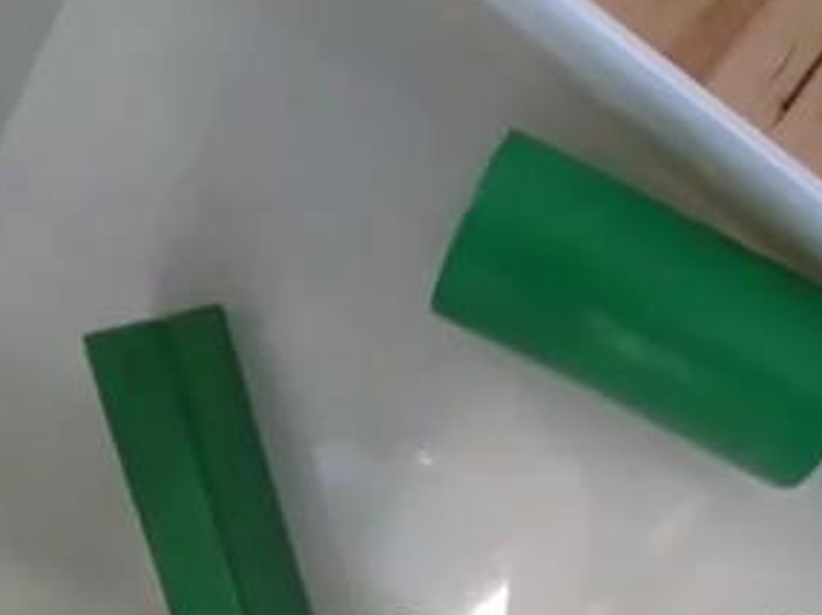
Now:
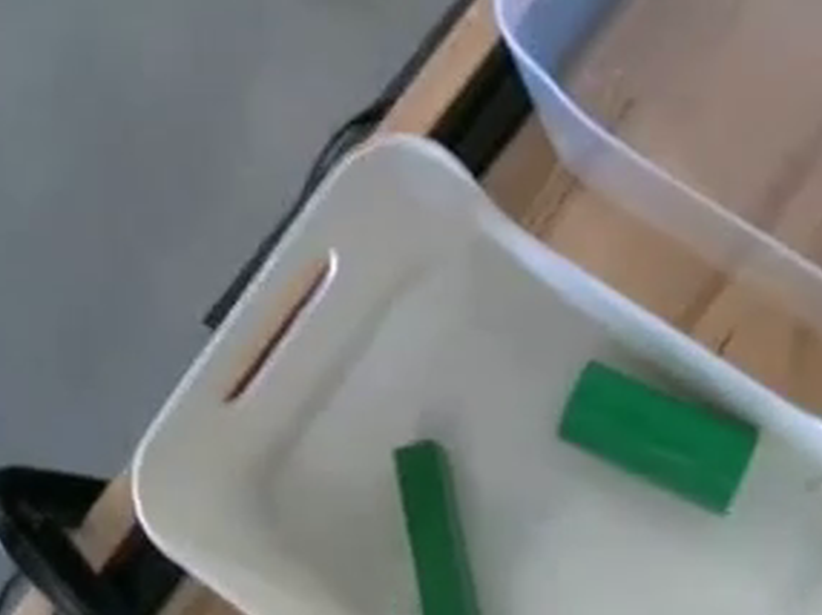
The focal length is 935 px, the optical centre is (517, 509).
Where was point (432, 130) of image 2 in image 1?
out of view
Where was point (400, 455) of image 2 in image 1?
[101, 352]
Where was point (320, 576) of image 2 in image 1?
[25, 540]
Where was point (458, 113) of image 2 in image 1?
out of view
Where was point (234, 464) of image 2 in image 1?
out of view
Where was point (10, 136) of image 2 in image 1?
out of view
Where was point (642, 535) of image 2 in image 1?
[616, 482]
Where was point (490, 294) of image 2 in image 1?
out of view
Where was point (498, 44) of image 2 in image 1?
out of view
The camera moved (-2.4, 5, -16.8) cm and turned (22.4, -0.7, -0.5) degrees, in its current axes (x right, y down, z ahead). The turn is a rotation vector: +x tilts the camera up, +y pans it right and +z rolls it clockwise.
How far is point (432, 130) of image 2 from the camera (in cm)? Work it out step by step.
Match in image 1: out of view, so can't triangulate
Estimated depth ≈ 33.1 cm
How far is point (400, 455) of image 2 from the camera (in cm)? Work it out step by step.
Match in image 1: (101, 352)
Lens distortion: small
Without the rotation = (101, 352) rotated by (-22.4, 0.7, 0.5) degrees = (110, 719)
Disparity in x = 110 - 400 = -290 px
Pixels from centre = 110 - 517 = -407 px
Depth = (focal length · move right - pixels from centre · move ahead) / disparity = (935 · (-2.4) - (-407) · (-16.8)) / (-290) = (-2244 - 6837.6) / (-290) = -9081.6 / (-290) = 31.3 cm
